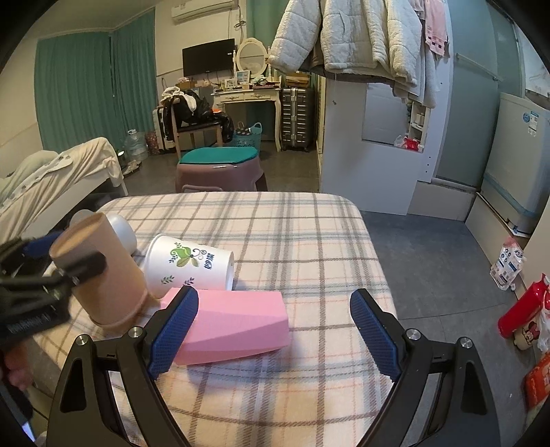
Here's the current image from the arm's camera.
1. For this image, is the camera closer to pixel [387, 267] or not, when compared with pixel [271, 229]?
No.
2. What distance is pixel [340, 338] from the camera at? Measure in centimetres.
Approximately 17.5 cm.
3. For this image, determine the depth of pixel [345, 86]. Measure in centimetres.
Approximately 81.5 cm.
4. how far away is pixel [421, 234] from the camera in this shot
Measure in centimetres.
Approximately 107.2 cm.
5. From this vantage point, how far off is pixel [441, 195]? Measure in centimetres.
Approximately 109.2 cm.
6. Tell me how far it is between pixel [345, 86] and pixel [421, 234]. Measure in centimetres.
Approximately 94.5 cm.
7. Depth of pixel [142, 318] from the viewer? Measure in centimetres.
Approximately 18.9 cm.
